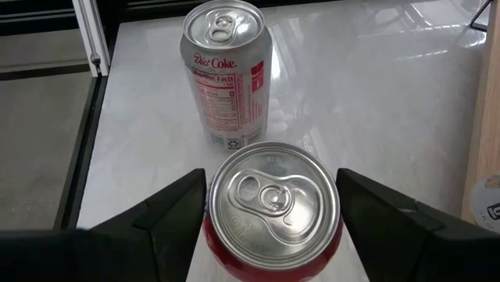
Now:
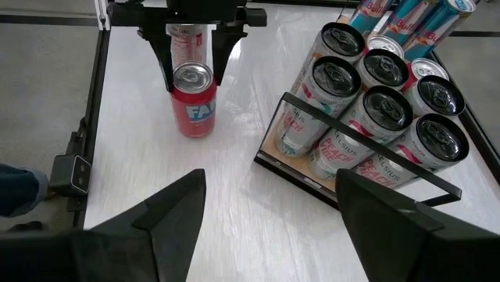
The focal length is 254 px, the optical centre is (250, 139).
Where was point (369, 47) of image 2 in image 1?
out of view
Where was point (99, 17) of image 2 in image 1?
[91, 59]
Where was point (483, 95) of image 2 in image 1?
out of view
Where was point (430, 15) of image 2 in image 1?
out of view
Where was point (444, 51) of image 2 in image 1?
out of view
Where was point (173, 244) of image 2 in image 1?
on the gripper
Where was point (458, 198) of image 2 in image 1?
out of view
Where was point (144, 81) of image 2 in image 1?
[159, 159]
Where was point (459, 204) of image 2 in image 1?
out of view
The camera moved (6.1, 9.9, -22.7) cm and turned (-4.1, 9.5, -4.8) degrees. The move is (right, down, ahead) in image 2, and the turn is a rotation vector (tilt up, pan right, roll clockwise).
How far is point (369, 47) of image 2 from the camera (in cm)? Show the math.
In image 1: out of view, so can't triangulate
Depth ≈ 34.9 cm
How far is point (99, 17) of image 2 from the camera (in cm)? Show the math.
In image 1: (91, 59)
Lens distortion: small
Without the rotation = (91, 59) rotated by (4.1, -9.5, 4.8) degrees = (28, 9)
Shift in x = 28 - 99 = -71 px
Pixels from centre = 28 - 250 = -222 px
Depth = (focal length * move right - pixels from centre * move ahead) / shift = (254 * 6.1 - (-222) * (-22.7)) / (-71) = (1549.4 - 5039.4) / (-71) = -3490 / (-71) = 49.2 cm
